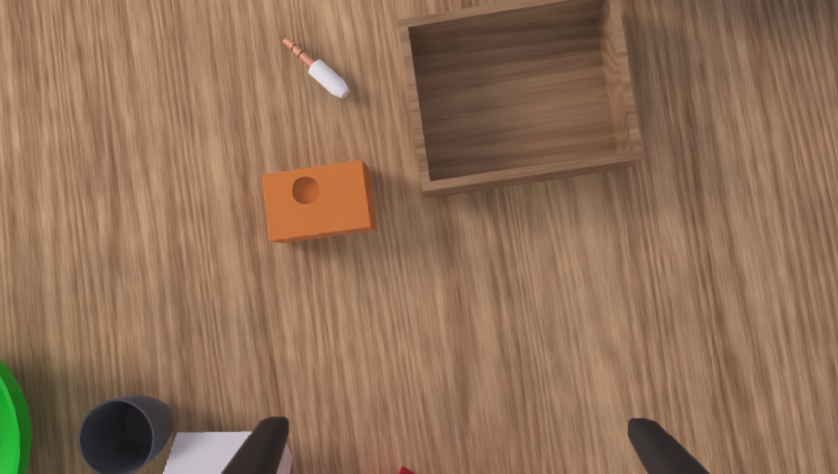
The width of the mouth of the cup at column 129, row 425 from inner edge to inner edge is 5 centimetres.
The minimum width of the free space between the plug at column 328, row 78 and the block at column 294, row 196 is 5 centimetres.
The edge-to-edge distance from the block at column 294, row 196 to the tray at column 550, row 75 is 4 centimetres.
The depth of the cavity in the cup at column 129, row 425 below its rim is 4 centimetres.
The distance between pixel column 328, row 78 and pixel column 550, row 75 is 16 centimetres.
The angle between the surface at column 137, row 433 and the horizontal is 0 deg.
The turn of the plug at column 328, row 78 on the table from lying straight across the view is 42 deg.
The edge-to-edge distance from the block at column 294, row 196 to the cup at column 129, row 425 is 13 centimetres.
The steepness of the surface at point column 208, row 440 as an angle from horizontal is 43 deg.
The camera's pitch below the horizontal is 85 deg.
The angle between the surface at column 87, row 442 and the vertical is 2 deg.
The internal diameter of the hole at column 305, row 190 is 2 centimetres.
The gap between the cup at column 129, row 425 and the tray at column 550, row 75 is 23 centimetres.
